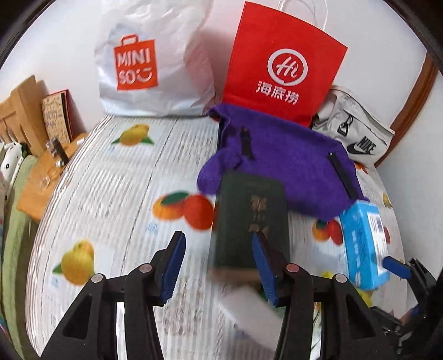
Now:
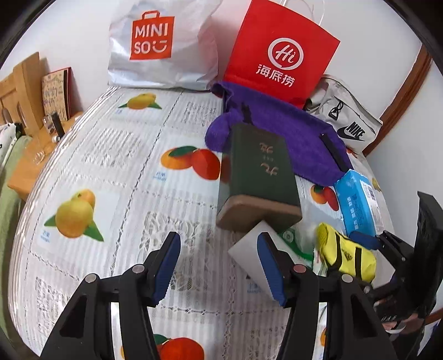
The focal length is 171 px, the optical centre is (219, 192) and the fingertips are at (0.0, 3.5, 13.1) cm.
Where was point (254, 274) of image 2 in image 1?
[242, 323]
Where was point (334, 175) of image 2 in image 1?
[340, 208]
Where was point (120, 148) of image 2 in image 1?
[113, 195]
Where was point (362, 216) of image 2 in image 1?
[365, 254]
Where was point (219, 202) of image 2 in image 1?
[210, 254]
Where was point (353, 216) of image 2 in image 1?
[356, 253]
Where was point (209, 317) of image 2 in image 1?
[198, 356]
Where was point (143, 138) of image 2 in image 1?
[135, 182]
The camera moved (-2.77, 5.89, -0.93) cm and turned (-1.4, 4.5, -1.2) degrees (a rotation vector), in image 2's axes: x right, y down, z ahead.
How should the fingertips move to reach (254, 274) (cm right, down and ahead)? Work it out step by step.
Same point in image 1: (242, 323)
Lens distortion: too large to triangulate
Depth ≈ 15.2 cm
Right of the camera ≈ 3.5 cm
Down from the camera ≈ 8.1 cm
From the fingertips = (right, down, depth) − fingertips = (3.5, 8.1, 15.2) − (0.0, 3.5, 13.1) = (3.5, 4.6, 2.1) cm
Between the fingers? no
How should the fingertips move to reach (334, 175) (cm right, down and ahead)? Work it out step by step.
Same point in image 1: (340, 208)
Lens distortion: too large to triangulate
Depth ≈ 26.9 cm
Right of the camera ≈ 21.8 cm
Down from the camera ≈ -3.1 cm
From the fingertips = (right, down, depth) − fingertips = (21.8, -3.1, 26.9) − (0.0, 3.5, 13.1) = (21.8, -6.6, 13.8) cm
Between the fingers? no
